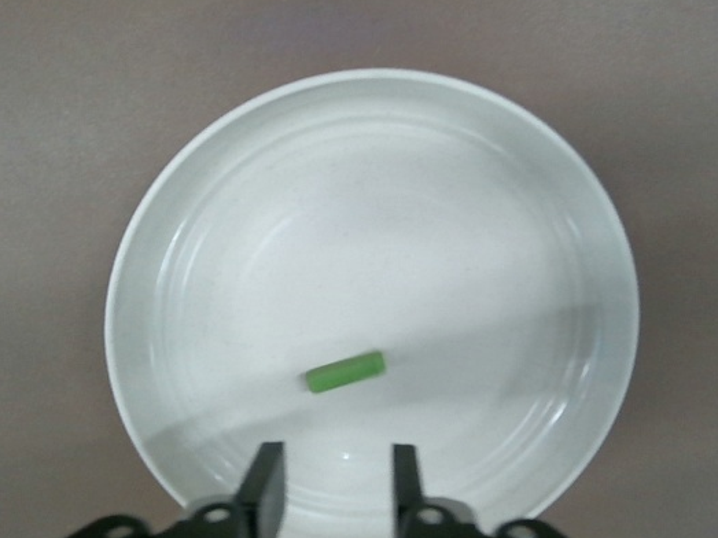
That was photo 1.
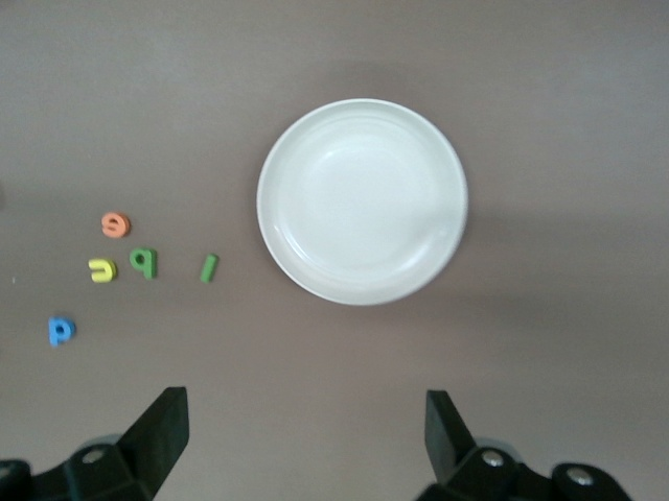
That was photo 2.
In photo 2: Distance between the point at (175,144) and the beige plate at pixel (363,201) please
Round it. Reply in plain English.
The point at (175,144) and the beige plate at pixel (363,201) sit about 20 cm from each other.

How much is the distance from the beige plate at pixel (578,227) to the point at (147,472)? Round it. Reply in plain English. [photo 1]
The Euclidean distance from the beige plate at pixel (578,227) to the point at (147,472) measures 21 cm.

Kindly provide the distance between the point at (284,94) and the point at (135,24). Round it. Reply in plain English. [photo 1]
The Euclidean distance from the point at (284,94) to the point at (135,24) measures 7 cm.

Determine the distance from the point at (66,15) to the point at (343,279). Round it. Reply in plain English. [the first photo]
From the point at (66,15) to the point at (343,279) it is 14 cm.

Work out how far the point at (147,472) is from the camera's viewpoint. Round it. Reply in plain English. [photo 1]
The distance from the camera to the point at (147,472) is 23 cm.

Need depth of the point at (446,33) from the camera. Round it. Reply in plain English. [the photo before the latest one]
The z-distance from the camera to the point at (446,33) is 20 cm.

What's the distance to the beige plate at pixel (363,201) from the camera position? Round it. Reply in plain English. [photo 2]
The beige plate at pixel (363,201) sits 40 cm from the camera.

